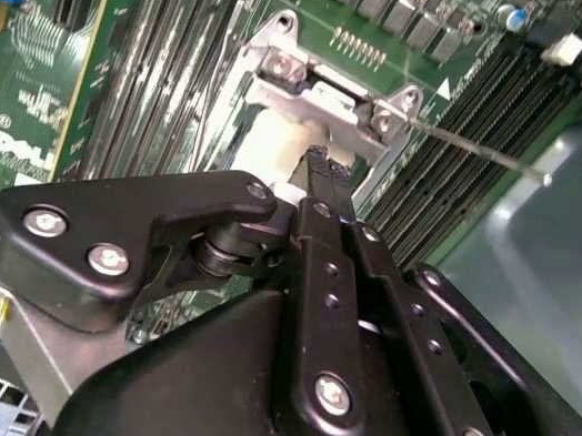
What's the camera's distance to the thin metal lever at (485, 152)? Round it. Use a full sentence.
In camera coordinates, the thin metal lever at (485, 152) has a depth of 18 cm.

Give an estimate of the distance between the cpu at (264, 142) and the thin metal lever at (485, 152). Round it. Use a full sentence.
The actual distance between the cpu at (264, 142) and the thin metal lever at (485, 152) is close to 9 cm.

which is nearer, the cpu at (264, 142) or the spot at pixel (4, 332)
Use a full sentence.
Between the cpu at (264, 142) and the spot at pixel (4, 332), the one more in the foreground is the spot at pixel (4, 332).

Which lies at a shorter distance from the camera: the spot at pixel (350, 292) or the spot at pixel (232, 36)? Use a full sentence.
Looking at the spot at pixel (350, 292) and the spot at pixel (232, 36), the camera sits closer to the spot at pixel (350, 292).

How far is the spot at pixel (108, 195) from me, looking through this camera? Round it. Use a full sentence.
The estimated depth of the spot at pixel (108, 195) from the camera is 8 cm.

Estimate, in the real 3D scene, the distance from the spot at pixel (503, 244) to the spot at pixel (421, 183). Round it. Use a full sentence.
Measured point to point, the spot at pixel (503, 244) and the spot at pixel (421, 183) are 4 cm apart.

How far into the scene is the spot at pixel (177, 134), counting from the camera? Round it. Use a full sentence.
The spot at pixel (177, 134) is at a depth of 18 cm.

